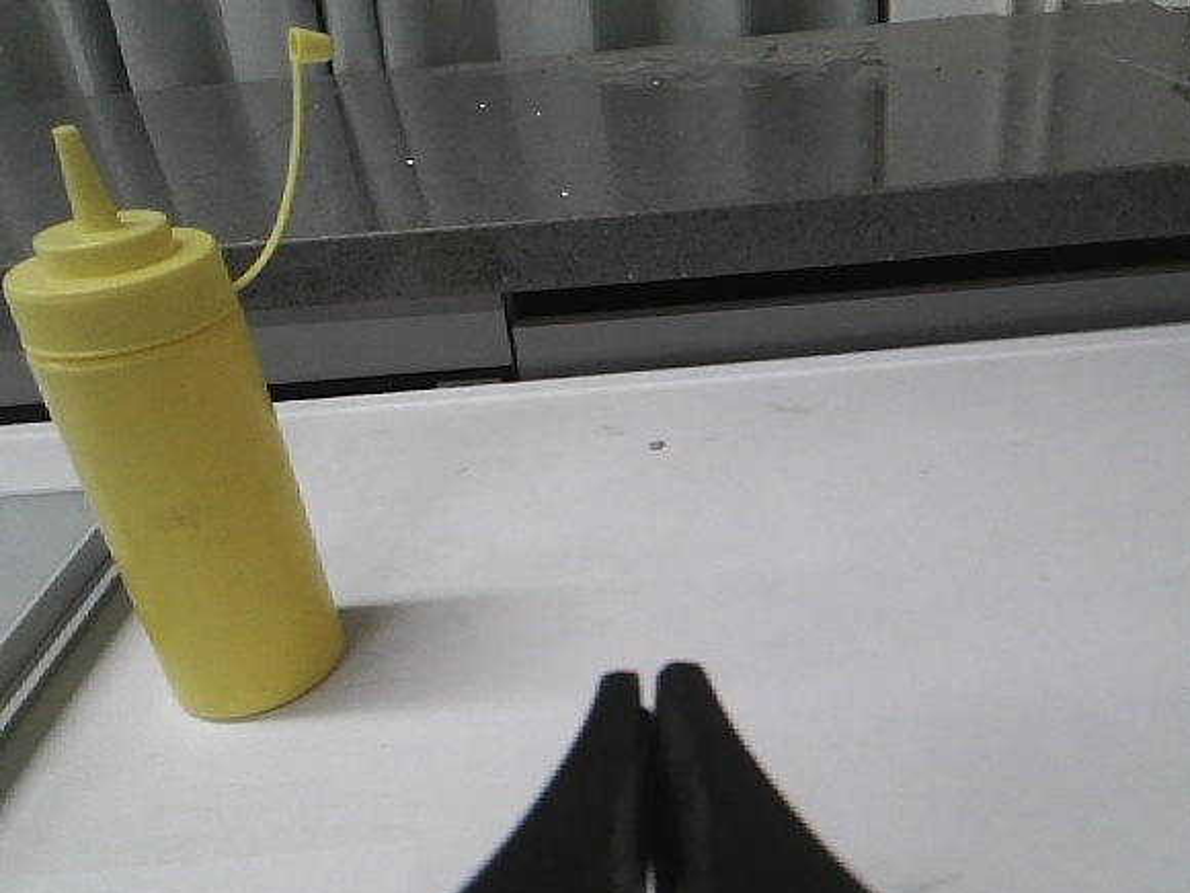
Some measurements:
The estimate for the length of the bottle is 20.1 centimetres.
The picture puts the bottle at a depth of 29.1 centimetres.
